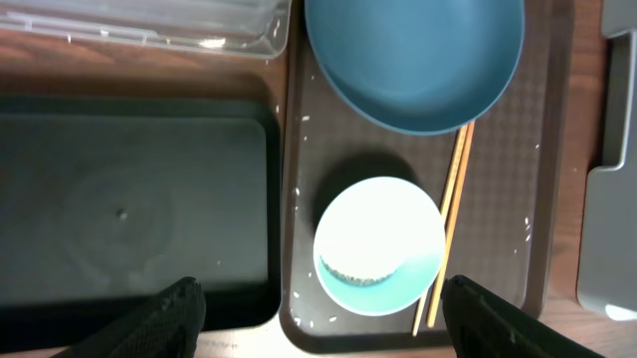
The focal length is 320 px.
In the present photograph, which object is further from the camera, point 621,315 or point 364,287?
point 621,315

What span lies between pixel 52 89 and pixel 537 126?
47.1 centimetres

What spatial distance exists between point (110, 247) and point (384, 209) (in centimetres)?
24.6

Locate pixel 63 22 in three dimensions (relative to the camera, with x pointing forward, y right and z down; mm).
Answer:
(257, -207, -127)

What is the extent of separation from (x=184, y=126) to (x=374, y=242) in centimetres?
20.5

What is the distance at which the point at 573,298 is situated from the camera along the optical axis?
15.13 inches

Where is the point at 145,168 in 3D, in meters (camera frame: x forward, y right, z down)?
(0.276, -0.150, -0.010)

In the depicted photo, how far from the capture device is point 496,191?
350 mm

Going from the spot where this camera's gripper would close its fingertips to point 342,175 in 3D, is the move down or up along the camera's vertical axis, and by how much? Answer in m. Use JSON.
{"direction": "up", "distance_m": 0.038}

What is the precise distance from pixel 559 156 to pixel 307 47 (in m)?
0.303

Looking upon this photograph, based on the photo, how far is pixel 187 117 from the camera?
11.04 inches

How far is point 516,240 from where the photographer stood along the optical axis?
35.9 cm

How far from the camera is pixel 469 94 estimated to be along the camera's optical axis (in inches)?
12.01

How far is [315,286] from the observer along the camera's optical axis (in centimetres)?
31.4

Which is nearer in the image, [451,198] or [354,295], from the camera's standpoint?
[354,295]

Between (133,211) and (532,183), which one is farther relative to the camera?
(532,183)

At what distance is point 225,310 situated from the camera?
0.944 ft

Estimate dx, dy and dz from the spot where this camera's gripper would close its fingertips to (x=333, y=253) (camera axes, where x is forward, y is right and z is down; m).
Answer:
(0.212, 0.013, 0.036)

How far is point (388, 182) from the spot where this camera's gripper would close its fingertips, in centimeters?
20.1

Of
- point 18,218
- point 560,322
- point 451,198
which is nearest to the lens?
point 18,218

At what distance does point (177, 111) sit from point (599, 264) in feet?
1.548

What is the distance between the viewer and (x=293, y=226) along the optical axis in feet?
1.004

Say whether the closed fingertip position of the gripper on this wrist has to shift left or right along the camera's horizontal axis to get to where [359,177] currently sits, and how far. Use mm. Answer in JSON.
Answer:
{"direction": "right", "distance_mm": 39}

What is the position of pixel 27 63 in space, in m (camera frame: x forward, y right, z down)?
(0.256, -0.235, -0.093)

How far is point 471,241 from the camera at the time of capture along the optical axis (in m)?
0.347

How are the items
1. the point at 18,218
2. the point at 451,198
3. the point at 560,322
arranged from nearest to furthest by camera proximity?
the point at 18,218, the point at 451,198, the point at 560,322

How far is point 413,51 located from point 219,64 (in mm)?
187
